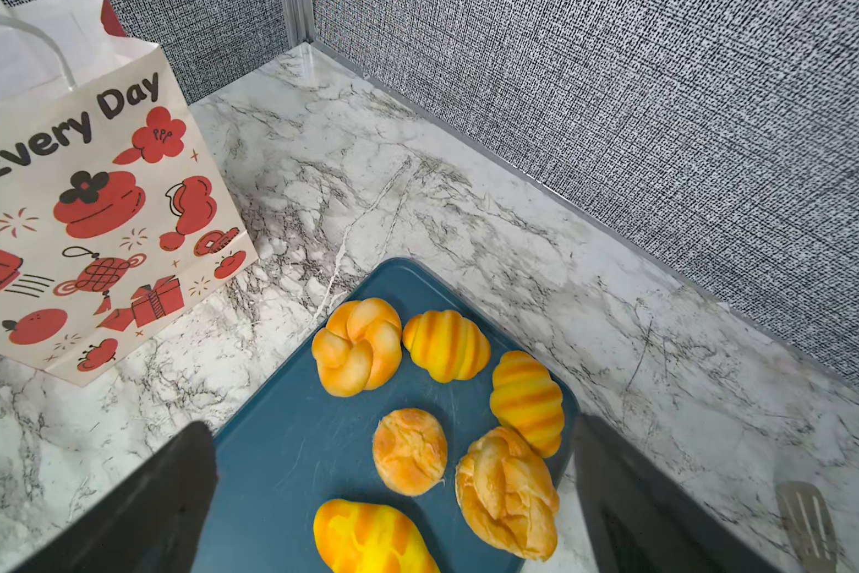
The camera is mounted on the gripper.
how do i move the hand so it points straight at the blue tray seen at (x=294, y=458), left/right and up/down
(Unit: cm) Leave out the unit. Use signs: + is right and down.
[-9.5, +24.5]

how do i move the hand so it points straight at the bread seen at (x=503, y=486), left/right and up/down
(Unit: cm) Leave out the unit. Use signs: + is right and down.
[+9.2, +22.7]

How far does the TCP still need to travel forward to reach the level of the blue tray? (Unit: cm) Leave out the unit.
16.1

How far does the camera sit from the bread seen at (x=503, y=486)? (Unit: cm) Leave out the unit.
31.1

